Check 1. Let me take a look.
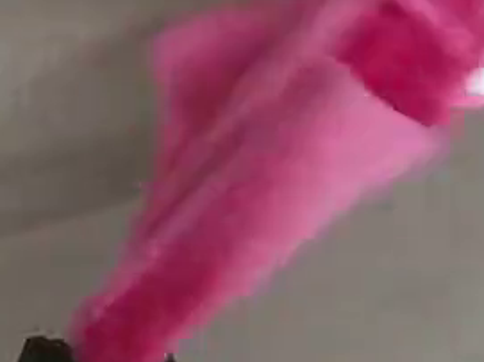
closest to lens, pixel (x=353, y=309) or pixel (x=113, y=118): pixel (x=113, y=118)
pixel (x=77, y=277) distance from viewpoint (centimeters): 31.5
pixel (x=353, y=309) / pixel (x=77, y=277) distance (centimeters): 14.2
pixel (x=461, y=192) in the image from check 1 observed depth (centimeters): 35.0
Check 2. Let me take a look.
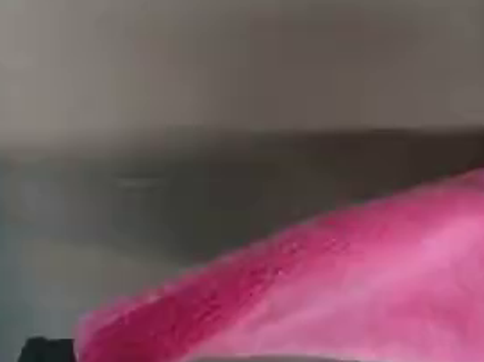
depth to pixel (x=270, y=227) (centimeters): 24.4
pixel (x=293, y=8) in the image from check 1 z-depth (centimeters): 27.9
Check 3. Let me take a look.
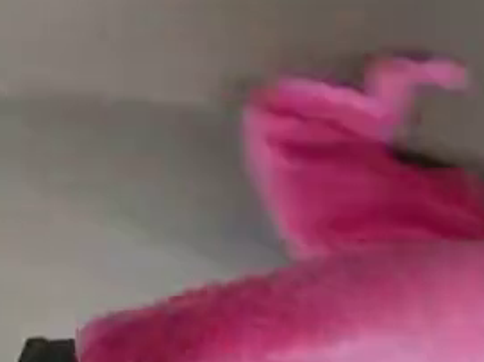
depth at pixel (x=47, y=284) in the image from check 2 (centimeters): 26.0
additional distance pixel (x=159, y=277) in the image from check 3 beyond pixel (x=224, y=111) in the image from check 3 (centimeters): 4.6
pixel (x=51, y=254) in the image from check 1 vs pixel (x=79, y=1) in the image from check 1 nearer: pixel (x=79, y=1) in the image from check 1
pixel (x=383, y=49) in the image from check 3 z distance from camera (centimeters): 21.1
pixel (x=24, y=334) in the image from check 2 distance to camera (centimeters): 27.4
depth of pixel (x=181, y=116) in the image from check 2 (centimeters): 22.1
